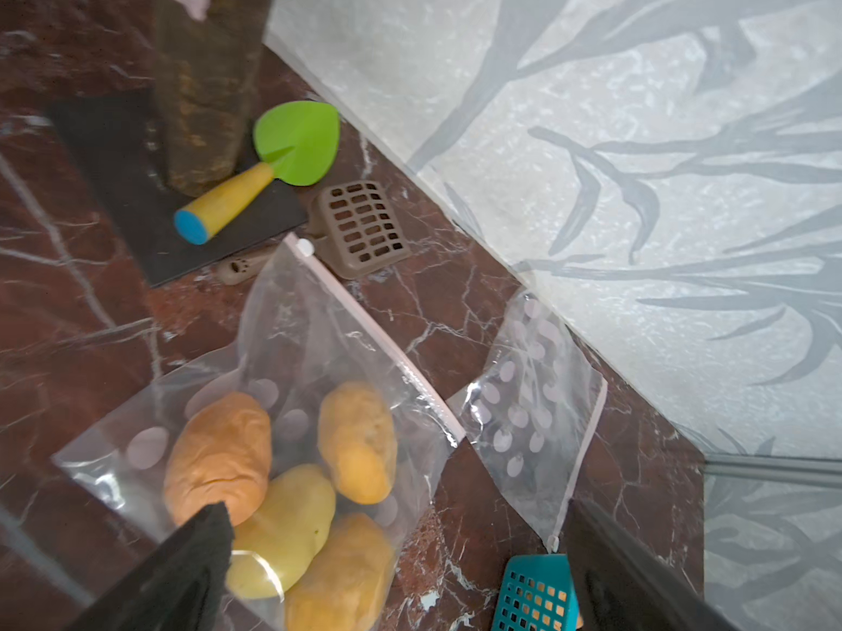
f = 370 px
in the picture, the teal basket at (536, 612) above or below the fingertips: below
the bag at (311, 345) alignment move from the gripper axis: 7.8 cm left; 8.3 cm down
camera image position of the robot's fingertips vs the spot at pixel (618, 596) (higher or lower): higher
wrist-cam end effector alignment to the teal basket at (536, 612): 12.8 cm right; 29.3 cm down
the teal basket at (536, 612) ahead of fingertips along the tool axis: 12.2 cm
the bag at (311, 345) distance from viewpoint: 32.9 cm
